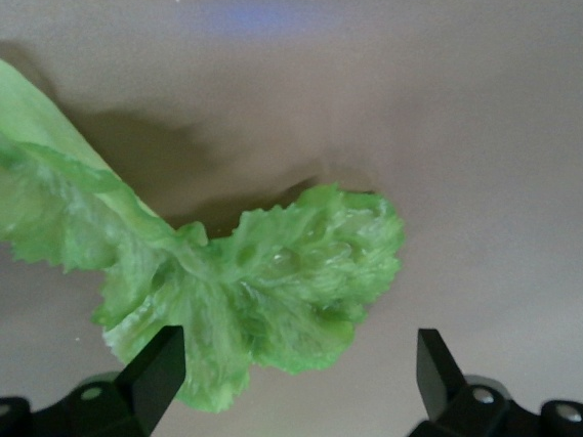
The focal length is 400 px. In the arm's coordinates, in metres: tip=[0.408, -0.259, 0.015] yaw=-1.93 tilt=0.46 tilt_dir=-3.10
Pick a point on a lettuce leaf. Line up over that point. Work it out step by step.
Lettuce leaf: at (274, 294)
Going straight down, the gripper lands at: (300, 318)
Error right in the picture ≈ -0.010 m
Error up in the picture ≈ 0.015 m
Picture right, in the arm's axes = (cos(yaw), sin(yaw)) = (cos(-1.93), sin(-1.93)) = (-0.352, -0.936)
Picture up, in the arm's axes = (-sin(yaw), cos(yaw)) = (0.936, -0.352)
Move = error right · picture right + error up · picture up = -0.010 · (-0.352, -0.936) + 0.015 · (0.936, -0.352) = (0.018, 0.004) m
New position = tip + move = (0.408, -0.259) + (0.018, 0.004) = (0.426, -0.255) m
Length of the move = √(0.018² + 0.004²) = 0.018 m
Lined up already (within 0.02 m)? 0.018 < 0.02, so yes
